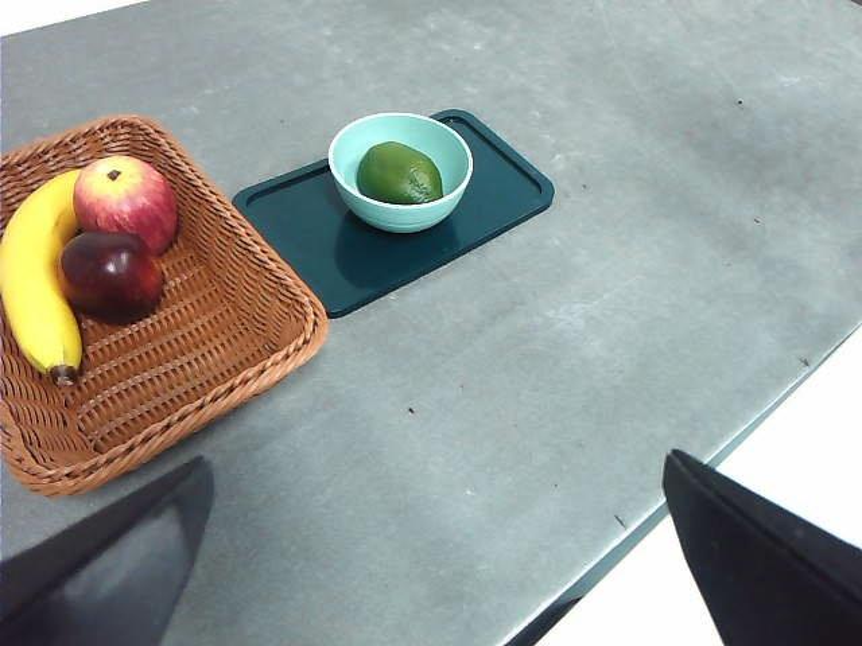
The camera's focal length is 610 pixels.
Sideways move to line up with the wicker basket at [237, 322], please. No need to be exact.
Left 15 centimetres
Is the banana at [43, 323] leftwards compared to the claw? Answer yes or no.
Yes
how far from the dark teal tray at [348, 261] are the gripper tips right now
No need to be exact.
Approx. 41 centimetres
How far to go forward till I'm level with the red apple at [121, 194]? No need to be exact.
Approx. 34 centimetres
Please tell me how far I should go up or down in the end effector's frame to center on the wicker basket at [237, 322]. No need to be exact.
Down 9 centimetres
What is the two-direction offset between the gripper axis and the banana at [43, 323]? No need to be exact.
Left 26 centimetres / down 7 centimetres
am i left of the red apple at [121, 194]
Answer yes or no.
No
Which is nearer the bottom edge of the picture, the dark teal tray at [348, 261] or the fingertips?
The fingertips
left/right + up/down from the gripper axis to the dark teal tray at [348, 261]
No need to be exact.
Left 8 centimetres / down 6 centimetres
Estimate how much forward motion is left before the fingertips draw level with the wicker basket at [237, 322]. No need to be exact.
Approx. 33 centimetres
